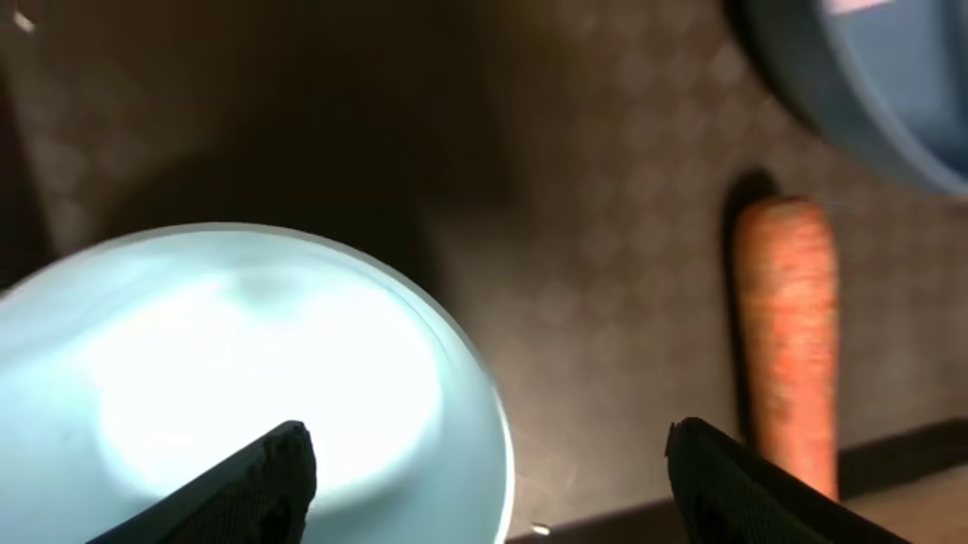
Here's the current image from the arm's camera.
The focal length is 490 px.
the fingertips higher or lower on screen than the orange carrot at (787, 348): lower
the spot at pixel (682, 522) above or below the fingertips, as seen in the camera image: below
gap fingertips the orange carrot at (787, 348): 4.4 inches
